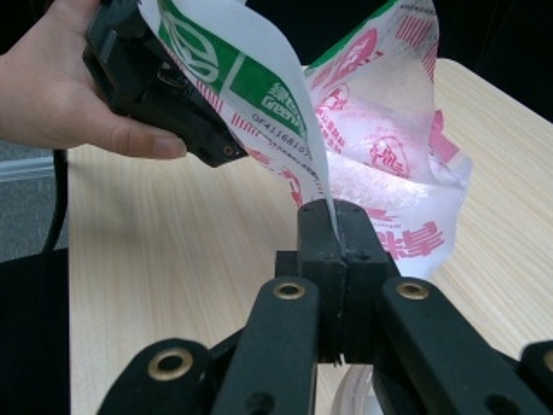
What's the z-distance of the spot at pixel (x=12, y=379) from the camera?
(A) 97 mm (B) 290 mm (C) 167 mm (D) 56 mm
B

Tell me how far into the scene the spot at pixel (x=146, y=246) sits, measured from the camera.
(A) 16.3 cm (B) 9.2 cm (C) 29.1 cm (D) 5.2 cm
C

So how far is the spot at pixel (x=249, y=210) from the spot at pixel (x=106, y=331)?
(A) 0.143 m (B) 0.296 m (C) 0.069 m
A

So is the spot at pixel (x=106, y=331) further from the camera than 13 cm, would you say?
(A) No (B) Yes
B

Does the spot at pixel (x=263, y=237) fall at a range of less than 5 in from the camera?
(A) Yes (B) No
B

